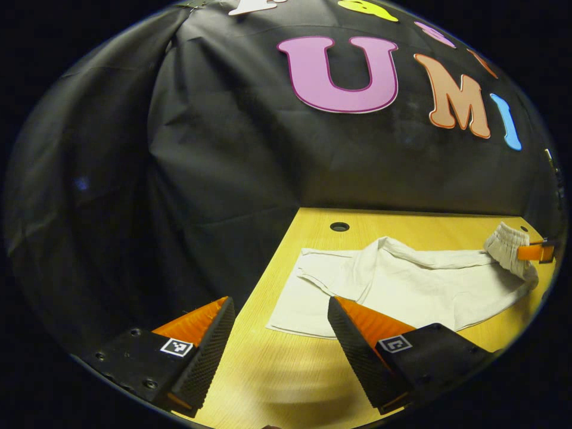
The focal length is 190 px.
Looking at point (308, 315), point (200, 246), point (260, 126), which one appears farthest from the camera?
point (200, 246)

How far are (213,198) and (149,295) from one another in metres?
0.430

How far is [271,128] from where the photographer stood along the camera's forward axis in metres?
0.458

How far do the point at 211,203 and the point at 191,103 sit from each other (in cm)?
36.6

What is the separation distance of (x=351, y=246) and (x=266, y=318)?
26.6 centimetres

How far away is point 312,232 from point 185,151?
18.22 inches

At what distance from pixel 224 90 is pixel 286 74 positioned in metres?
0.174

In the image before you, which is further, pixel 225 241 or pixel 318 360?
pixel 225 241

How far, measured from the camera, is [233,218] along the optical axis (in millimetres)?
605

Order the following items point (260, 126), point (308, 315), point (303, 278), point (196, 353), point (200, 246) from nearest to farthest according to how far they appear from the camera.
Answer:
point (196, 353), point (308, 315), point (303, 278), point (260, 126), point (200, 246)

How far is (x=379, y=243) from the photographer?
32.8cm

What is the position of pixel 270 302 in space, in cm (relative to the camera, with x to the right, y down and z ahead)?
(-2.4, 16.1, 27.7)

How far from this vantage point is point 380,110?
0.380 meters

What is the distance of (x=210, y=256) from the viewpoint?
650mm

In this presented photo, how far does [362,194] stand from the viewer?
0.541m

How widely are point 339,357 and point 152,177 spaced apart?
0.682 m

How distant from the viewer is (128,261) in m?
0.385

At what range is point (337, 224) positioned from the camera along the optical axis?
508 mm

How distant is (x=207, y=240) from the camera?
2.050 ft

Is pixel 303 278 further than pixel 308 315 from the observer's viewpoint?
Yes

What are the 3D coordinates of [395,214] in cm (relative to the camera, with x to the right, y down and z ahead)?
(35.2, -0.3, 53.8)

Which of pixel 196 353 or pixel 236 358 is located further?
pixel 236 358

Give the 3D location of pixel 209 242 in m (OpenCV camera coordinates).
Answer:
(-0.271, 0.111, 0.629)
